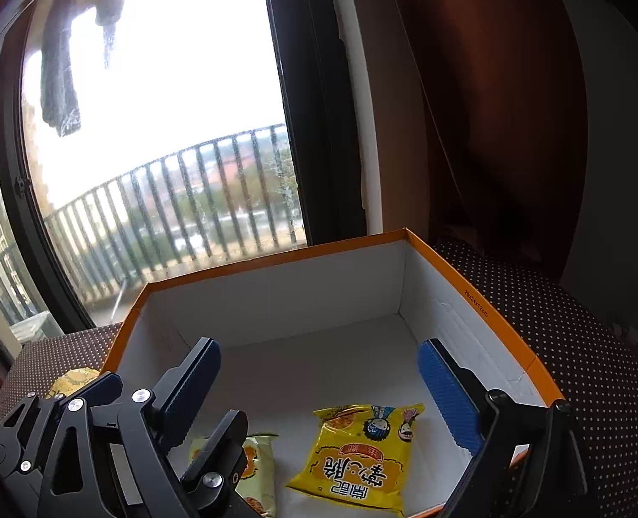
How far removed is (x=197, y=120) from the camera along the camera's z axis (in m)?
0.417

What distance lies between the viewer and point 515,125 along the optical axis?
0.248 meters

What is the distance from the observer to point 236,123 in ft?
1.445

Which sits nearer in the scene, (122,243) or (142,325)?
(142,325)

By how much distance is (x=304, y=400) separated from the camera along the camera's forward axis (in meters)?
0.250

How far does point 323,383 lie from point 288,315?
3.73 inches

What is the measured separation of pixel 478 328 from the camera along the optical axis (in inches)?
7.08

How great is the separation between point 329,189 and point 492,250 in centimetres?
33.1

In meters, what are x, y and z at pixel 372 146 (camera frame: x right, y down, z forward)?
(0.086, -0.182, 0.391)

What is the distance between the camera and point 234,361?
1.004 ft

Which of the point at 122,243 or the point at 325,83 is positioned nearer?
the point at 325,83

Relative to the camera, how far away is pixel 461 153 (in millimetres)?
337

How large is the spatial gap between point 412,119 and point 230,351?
0.435 meters

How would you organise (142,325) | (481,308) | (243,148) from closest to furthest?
(481,308), (142,325), (243,148)

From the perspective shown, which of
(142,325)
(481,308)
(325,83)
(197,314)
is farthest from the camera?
(325,83)

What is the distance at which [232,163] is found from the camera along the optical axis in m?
0.477

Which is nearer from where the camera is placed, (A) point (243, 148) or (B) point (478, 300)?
(B) point (478, 300)

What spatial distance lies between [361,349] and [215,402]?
18.6cm

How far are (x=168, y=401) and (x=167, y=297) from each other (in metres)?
0.255

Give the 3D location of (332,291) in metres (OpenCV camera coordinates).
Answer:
(0.016, 0.039, 0.311)

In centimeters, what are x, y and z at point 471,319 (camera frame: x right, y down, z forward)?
(12.7, 4.9, 18.8)

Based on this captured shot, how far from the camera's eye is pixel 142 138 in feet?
1.309

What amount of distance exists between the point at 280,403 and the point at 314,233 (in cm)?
35.7
